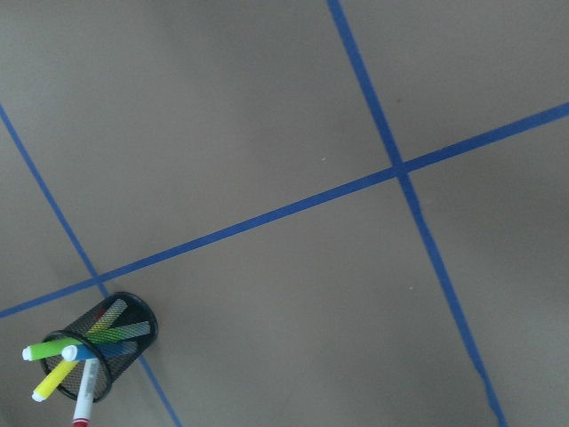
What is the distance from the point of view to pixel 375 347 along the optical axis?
429mm

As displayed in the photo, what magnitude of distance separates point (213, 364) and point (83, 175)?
272mm

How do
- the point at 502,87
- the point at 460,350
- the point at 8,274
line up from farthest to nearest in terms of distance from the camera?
1. the point at 8,274
2. the point at 460,350
3. the point at 502,87

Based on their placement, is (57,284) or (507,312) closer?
(507,312)

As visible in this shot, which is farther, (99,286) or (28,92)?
(99,286)

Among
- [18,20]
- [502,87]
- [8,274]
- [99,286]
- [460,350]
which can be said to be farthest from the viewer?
[8,274]

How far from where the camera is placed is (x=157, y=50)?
40.1 cm

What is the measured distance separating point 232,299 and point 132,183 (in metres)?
0.170

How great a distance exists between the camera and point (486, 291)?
37.7 cm

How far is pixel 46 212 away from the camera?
1.662 feet

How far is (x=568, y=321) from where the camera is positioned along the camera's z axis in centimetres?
36.5

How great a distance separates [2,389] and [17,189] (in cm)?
36.1

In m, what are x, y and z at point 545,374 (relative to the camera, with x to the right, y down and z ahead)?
(0.246, 0.154, 0.385)

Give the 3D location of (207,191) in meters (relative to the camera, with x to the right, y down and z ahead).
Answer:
(-0.081, -0.021, 0.431)

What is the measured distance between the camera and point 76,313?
54.6cm

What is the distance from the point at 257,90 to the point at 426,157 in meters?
0.165

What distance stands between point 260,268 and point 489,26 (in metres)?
0.301

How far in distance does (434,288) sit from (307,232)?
13.3 cm

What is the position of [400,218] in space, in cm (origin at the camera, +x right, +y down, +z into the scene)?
(10.7, 0.6, 38.0)

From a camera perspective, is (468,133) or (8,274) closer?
(468,133)

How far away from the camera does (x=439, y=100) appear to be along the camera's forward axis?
0.340 m

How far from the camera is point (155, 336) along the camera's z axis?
51.1 centimetres

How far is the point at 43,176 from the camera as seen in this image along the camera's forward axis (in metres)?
0.491
